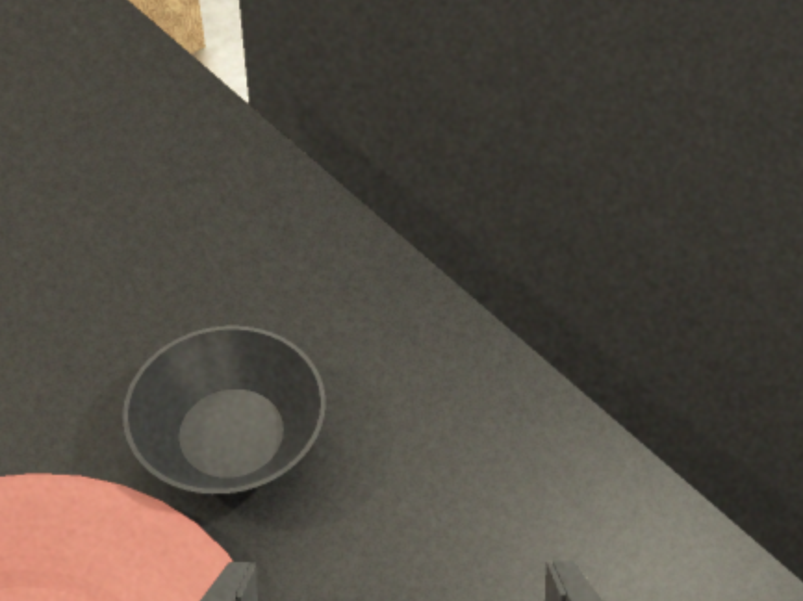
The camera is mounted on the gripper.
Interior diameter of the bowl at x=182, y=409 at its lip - 10 cm
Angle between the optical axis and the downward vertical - 40 deg
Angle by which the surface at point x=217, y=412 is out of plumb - 90 deg
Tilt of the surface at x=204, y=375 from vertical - 38 deg
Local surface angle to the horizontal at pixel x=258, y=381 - 51 deg
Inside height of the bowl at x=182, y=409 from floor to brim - 3 cm
